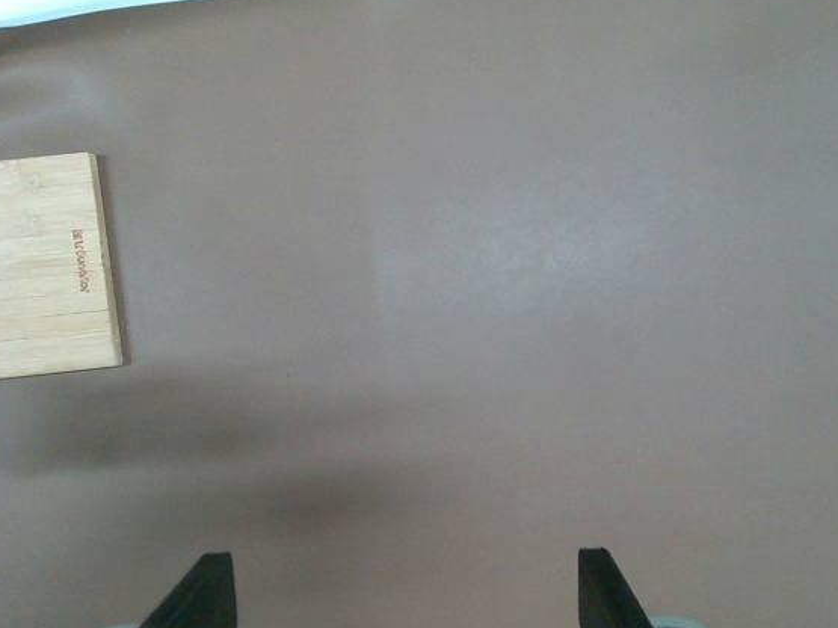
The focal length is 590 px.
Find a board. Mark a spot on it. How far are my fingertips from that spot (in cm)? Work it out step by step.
Where the fingertips would meet: at (408, 556), depth ≈ 16.4 cm
Board: at (40, 314), depth ≈ 64.1 cm
Ahead = object depth - fingertip depth = 64.1 - 16.4 = 47.7 cm
Right of the fingertips ≈ -44.1 cm
Down from the fingertips ≈ -9.2 cm
Distance = √(ahead² + right² + down²) = √(47.7² + (-44.1)² + (-9.2)²) = 65.6 cm
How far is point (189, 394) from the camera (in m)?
0.67
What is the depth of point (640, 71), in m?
0.65
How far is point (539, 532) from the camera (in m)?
0.68
